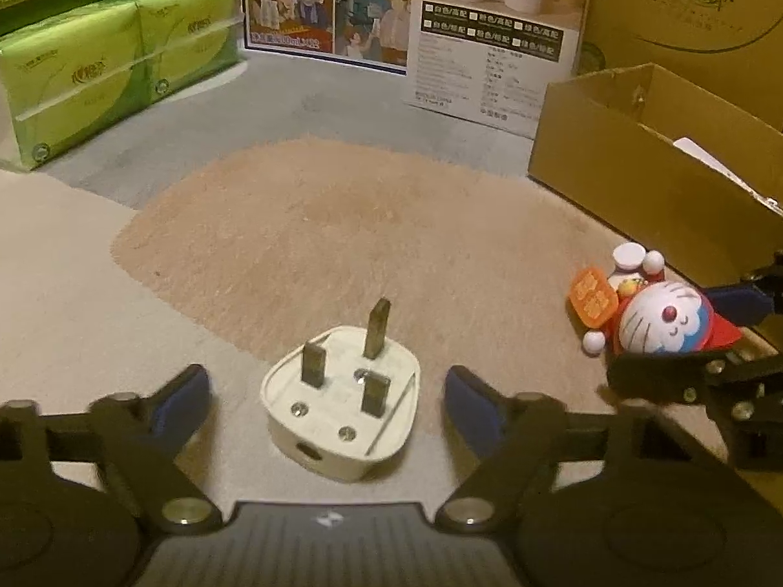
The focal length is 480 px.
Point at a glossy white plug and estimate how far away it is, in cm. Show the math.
Position in the image: (342, 407)
Edge pixels: (276, 445), (418, 363)
Apparent span = √((418 - 276)² + (445 - 363)²) = 164 px
Actual span ≈ 5.4 cm
Depth = focal length × actual span / apparent span = 480 × 5.4 / 164 = 15.8 cm
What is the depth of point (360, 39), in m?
0.446
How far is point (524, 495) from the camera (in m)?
0.062
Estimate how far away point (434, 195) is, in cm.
27.3
